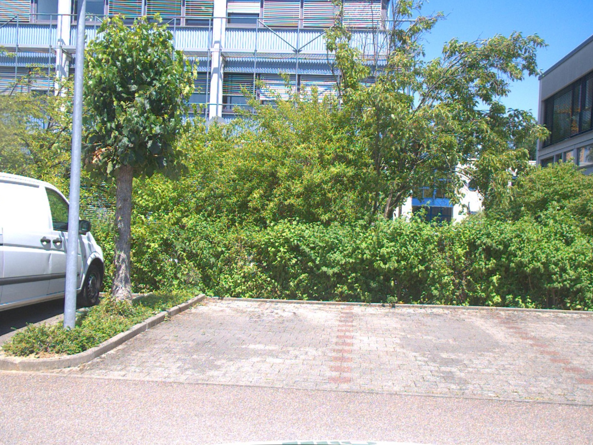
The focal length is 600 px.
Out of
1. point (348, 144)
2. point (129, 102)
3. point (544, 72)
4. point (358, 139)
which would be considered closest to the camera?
point (129, 102)

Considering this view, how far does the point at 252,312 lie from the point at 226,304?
91 cm

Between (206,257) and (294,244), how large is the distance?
5.49 ft

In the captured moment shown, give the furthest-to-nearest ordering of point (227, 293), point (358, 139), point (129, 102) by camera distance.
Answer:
1. point (358, 139)
2. point (227, 293)
3. point (129, 102)

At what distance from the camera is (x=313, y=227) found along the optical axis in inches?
427

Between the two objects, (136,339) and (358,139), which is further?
(358,139)

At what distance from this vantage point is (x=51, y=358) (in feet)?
18.7

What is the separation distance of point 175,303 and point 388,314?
131 inches

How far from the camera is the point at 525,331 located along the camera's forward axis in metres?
8.17

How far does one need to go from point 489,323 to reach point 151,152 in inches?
212

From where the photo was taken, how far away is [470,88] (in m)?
14.6

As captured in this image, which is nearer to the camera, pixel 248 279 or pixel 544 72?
pixel 248 279

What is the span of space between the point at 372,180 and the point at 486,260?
2.67 metres

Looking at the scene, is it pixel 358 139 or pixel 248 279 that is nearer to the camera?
pixel 248 279

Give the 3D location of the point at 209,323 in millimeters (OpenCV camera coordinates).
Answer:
(-1192, 1320, 8173)

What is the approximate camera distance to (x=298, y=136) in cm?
1217

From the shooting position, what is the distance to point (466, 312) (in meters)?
9.72

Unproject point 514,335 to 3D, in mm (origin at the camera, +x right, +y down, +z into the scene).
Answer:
(2859, 1406, 7833)

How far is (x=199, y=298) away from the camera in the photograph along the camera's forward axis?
998 centimetres

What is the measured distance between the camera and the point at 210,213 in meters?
12.8

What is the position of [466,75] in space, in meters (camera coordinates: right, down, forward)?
(3.73, -3.07, 13.14)

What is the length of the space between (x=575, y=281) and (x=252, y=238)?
18.4 ft

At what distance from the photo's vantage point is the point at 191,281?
35.9 feet
